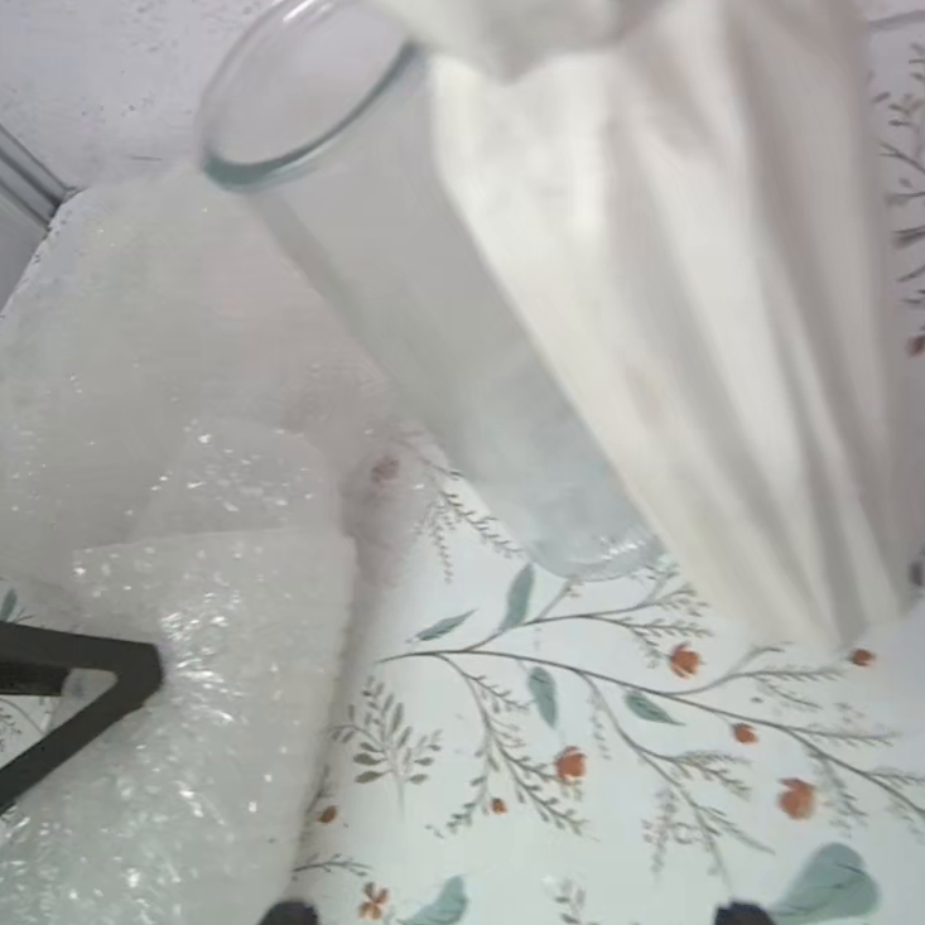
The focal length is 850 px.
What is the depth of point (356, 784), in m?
0.34
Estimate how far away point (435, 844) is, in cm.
31.2
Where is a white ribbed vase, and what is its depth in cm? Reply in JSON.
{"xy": [665, 256], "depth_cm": 13.9}
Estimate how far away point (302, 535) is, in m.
0.34
